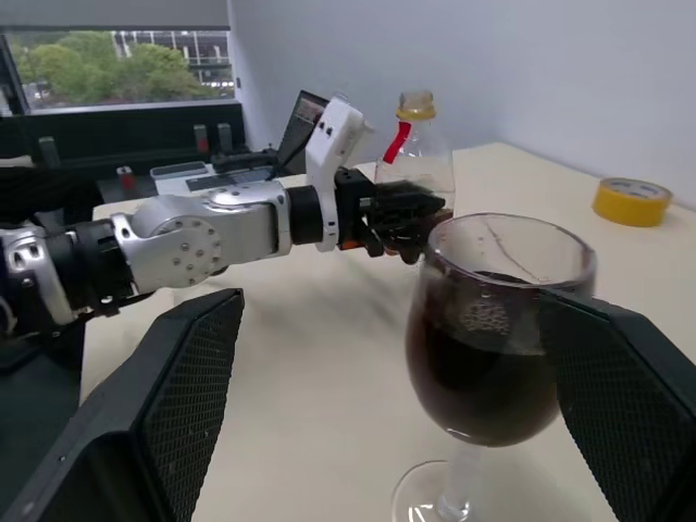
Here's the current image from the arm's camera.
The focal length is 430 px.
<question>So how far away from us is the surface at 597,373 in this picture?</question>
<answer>0.078 metres</answer>
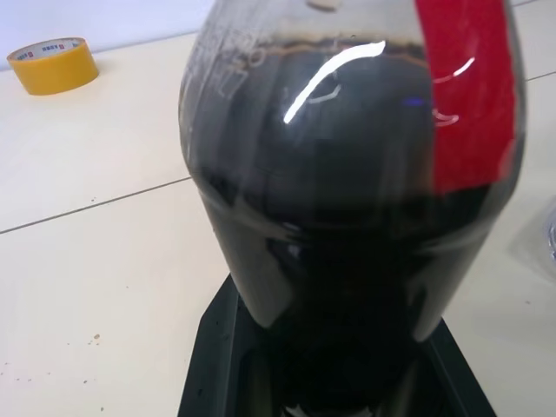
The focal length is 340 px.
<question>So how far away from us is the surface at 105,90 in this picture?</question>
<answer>0.383 metres</answer>
